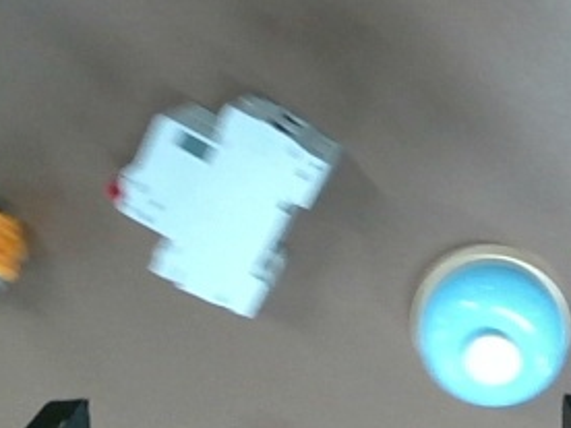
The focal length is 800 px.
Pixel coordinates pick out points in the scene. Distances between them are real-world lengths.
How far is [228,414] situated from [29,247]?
0.389 ft

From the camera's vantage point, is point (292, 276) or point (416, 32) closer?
point (416, 32)

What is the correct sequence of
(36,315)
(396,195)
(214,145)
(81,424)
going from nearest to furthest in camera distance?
(81,424) < (214,145) < (396,195) < (36,315)

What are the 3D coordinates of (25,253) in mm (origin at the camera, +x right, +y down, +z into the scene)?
(-117, 17, 386)

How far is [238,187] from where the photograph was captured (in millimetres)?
315

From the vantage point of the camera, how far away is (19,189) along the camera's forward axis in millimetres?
378

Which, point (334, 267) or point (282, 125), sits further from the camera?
point (334, 267)

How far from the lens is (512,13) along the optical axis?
0.999 ft

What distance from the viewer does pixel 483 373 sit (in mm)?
307

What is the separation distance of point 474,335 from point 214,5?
170 millimetres

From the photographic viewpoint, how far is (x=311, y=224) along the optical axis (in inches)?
13.75

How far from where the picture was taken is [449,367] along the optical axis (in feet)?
1.038

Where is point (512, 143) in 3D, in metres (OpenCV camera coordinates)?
(0.093, -0.029, 0.319)

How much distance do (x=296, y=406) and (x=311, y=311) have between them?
46 millimetres

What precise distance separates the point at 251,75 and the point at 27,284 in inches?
5.77

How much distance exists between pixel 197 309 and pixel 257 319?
0.091ft

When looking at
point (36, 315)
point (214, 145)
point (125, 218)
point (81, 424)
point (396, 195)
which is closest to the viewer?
point (81, 424)

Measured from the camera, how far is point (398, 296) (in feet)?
1.145

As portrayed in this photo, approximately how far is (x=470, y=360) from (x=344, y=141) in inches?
4.00

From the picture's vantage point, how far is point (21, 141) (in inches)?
14.60

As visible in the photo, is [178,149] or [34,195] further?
[34,195]

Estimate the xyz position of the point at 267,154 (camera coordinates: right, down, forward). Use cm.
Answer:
(-0.6, -2.3, 30.9)

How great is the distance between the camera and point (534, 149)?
1.041ft
